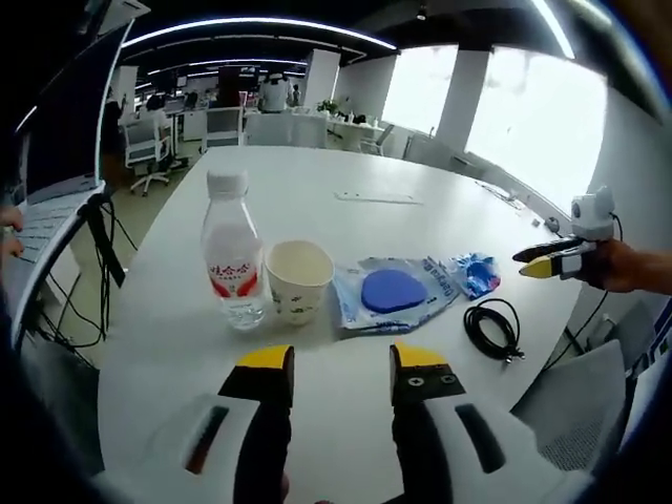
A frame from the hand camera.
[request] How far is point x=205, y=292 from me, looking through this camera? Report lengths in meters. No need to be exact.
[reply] 0.25 meters.
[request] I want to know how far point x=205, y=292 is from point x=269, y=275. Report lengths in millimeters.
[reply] 125 millimeters or so.
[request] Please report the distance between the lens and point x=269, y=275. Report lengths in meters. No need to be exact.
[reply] 0.21 meters from the camera.
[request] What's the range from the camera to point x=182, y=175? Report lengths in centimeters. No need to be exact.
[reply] Looks like 230 centimeters.
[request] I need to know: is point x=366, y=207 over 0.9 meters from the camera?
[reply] no
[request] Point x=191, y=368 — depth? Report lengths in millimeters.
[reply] 169 millimeters.
